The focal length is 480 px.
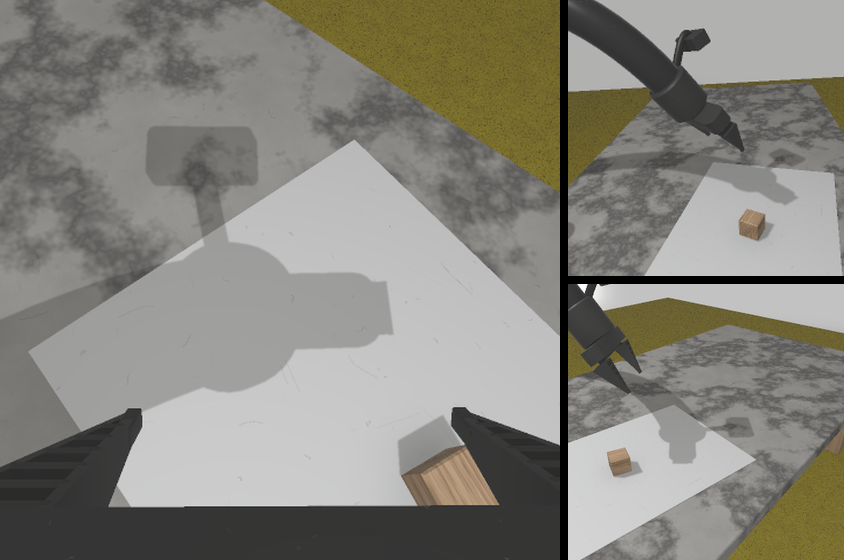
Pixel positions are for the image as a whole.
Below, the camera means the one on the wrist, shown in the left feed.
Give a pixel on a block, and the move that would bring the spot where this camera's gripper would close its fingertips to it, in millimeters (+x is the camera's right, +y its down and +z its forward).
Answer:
(449, 481), offset (84, 59, 89)

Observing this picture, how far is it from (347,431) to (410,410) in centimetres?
4.3

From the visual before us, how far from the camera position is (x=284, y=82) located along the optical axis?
0.408 metres

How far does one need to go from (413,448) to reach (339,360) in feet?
0.224

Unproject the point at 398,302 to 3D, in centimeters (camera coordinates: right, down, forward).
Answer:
(8.2, 1.6, 33.5)

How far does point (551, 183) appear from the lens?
1614 mm

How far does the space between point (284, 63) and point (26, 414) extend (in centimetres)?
33.4

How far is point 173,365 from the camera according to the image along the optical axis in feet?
0.987

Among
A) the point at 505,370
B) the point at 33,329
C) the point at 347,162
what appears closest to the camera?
the point at 33,329

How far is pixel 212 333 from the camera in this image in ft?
1.024

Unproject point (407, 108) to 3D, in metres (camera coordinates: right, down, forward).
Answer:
(0.108, -0.144, 0.411)

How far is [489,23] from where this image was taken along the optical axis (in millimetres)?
1911

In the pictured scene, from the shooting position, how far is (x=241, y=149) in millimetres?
375

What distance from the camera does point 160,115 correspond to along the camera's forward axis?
38.0cm

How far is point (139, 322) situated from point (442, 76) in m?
1.780

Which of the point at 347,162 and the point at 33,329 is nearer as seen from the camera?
the point at 33,329

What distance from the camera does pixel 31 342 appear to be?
29.8 centimetres

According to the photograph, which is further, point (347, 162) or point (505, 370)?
point (347, 162)
